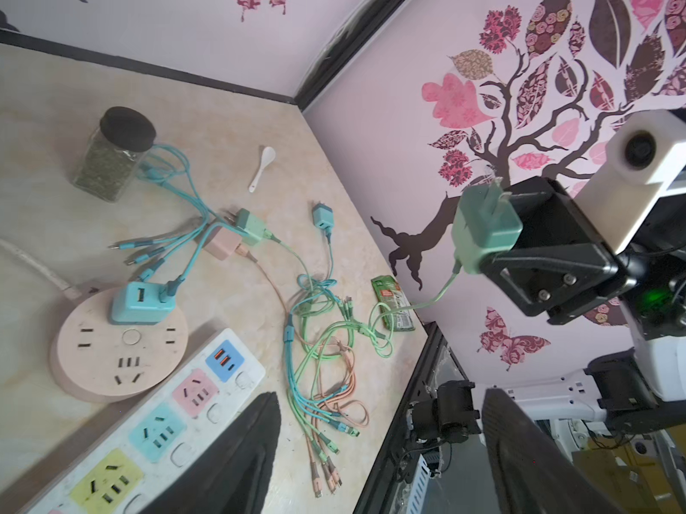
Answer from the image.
Which way does the power strip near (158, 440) need to move relative to the camera to reach the plug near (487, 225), farther or closer?
(A) farther (B) closer
(B) closer
If the spice jar stays put, does the plug need a nudge closer to the camera or farther from the camera to meet it?
(A) closer (B) farther
(B) farther
To open up space between the gripper and the spice jar, which way should the gripper move sideways?
(A) left (B) right
(B) right
For the power strip, the stationary target, which direction must the plug be moved horizontally in the image?
(A) left (B) right
(A) left
In the image, is the plug up or down from the spice jar?
(A) up (B) down
(B) down
The power strip remains still. In the picture, must the spice jar travel down or up to get to it?
(A) down (B) up
(A) down
